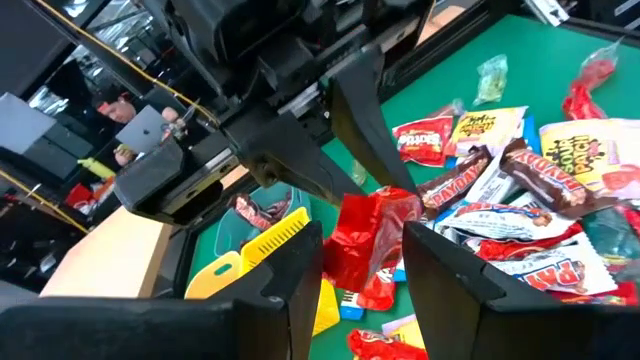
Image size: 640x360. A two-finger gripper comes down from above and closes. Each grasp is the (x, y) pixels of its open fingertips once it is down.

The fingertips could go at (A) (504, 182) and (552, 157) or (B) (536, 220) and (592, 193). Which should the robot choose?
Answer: A

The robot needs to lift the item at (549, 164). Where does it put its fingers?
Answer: [[508, 187], [560, 156]]

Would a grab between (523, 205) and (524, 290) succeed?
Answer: Yes

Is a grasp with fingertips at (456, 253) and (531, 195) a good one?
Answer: Yes

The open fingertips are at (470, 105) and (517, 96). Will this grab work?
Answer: No

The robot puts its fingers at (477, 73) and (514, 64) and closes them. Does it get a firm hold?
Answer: Yes

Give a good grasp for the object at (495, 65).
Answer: [[471, 83], [515, 72]]

